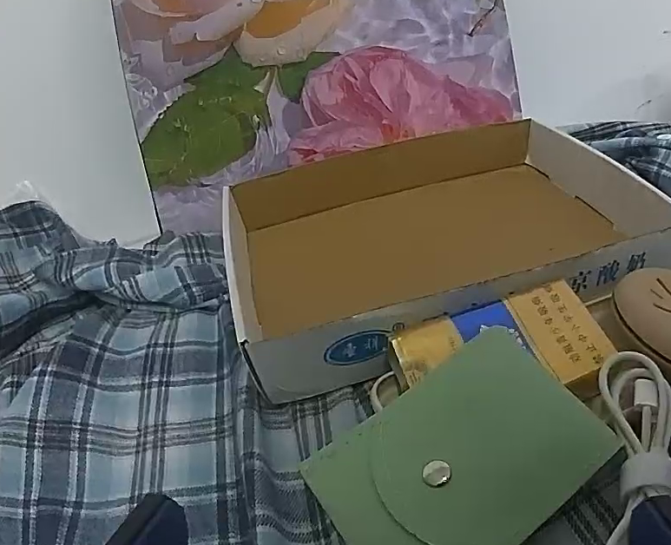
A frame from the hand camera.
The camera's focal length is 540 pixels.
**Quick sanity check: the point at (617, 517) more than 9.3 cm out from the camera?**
yes

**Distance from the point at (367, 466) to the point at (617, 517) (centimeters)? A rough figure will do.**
9 cm

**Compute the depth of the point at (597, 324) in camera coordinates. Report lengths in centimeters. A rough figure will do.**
20 cm

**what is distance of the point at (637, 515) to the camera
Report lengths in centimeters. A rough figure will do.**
9 cm

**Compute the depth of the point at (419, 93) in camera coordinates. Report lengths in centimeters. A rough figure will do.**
39 cm

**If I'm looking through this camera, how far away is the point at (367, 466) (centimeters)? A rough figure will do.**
18 cm

